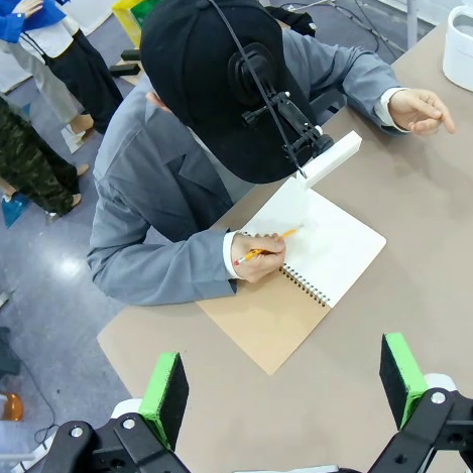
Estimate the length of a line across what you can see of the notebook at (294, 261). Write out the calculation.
Real span ≈ 27.9 cm
Endpoints: (228, 335), (341, 209)
Span in pixels = √((341 - 228)² + (335 - 209)²) = 169 px
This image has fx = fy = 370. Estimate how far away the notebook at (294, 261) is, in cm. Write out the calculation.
Depth = focal length × real span / span in pixels = 370 × 27.9 / 169 = 61.1 cm
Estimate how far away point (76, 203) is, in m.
1.97
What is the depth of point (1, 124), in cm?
136.5
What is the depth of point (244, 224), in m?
0.64
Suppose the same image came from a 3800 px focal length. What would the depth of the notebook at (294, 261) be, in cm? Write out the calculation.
Depth = focal length × real span / span in pixels = 3800 × 27.9 / 169 = 627.3 cm
